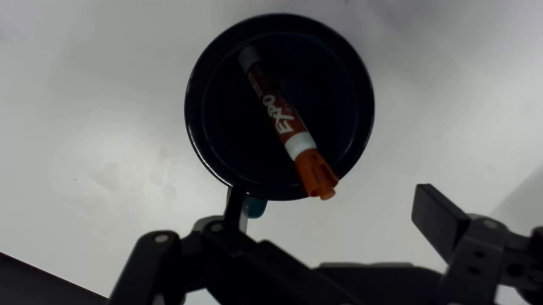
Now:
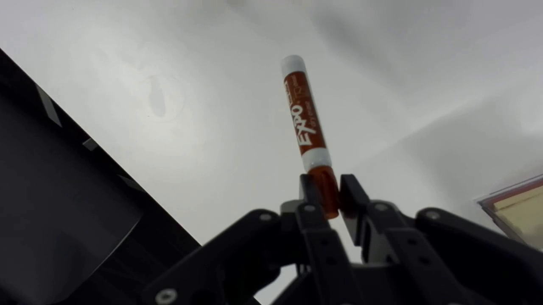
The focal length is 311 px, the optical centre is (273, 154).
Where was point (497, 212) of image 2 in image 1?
out of view
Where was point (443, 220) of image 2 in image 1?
on the gripper
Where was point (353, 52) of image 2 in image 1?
[406, 169]
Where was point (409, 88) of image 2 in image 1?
[471, 179]
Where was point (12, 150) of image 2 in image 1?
out of view
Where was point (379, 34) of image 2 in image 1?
[425, 146]
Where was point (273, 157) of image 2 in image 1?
hidden
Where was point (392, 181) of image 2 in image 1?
hidden
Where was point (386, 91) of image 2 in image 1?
[450, 189]
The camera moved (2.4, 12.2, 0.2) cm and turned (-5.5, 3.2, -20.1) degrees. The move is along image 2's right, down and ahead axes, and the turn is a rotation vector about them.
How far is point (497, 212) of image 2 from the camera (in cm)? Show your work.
Match in image 1: out of view, so can't triangulate
Depth ≈ 33.5 cm
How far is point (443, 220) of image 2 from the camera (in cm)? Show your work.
Match in image 1: it moves with the camera, so can't triangulate
Depth ≈ 11.7 cm
